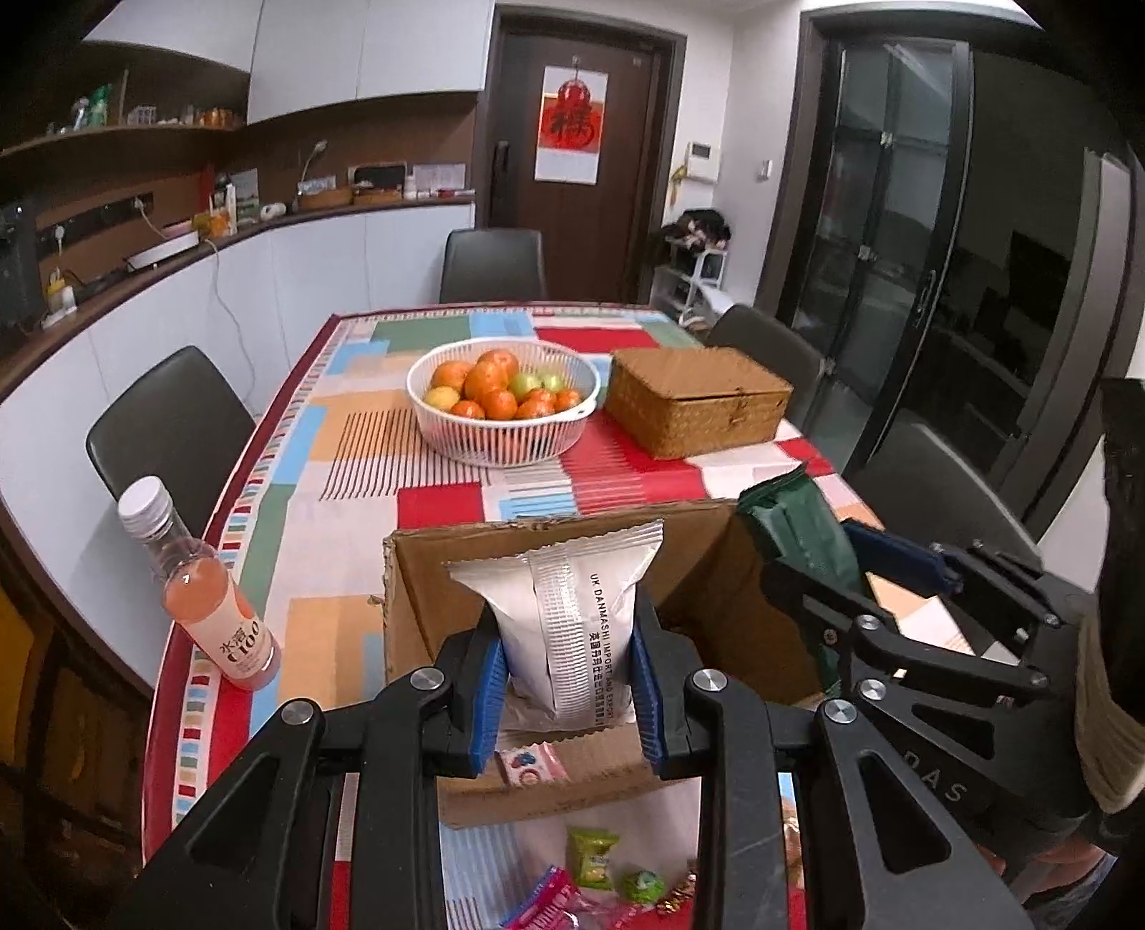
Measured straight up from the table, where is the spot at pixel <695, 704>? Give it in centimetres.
25.3 centimetres
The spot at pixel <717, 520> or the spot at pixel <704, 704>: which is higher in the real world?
The spot at pixel <704, 704>
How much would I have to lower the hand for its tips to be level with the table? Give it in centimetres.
21.9 centimetres
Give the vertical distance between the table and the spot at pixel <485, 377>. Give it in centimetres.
7.0 centimetres
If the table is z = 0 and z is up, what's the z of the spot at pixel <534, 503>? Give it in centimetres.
0.0 centimetres
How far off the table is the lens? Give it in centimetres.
32.8 centimetres
